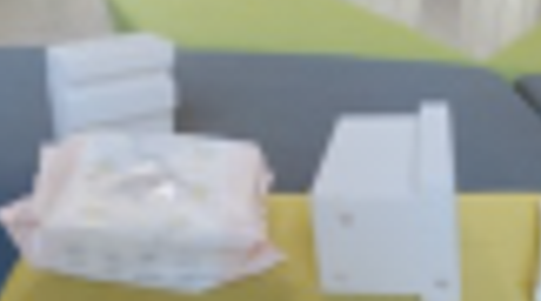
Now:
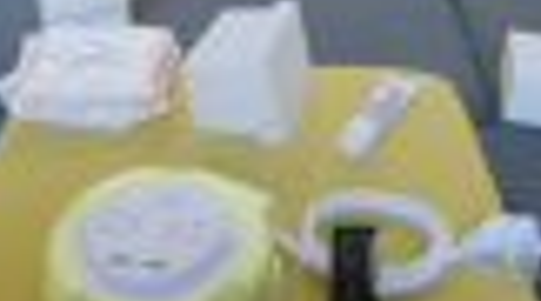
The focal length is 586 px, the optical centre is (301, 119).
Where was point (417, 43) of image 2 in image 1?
[527, 160]
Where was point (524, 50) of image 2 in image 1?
out of view
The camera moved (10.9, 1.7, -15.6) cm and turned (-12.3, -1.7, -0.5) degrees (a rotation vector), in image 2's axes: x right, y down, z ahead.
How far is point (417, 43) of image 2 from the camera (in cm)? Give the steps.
Match in image 1: (527, 160)
Lens distortion: too large to triangulate
Depth ≈ 73.0 cm
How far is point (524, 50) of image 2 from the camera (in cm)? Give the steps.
Match in image 1: out of view, so can't triangulate
Depth ≈ 61.0 cm
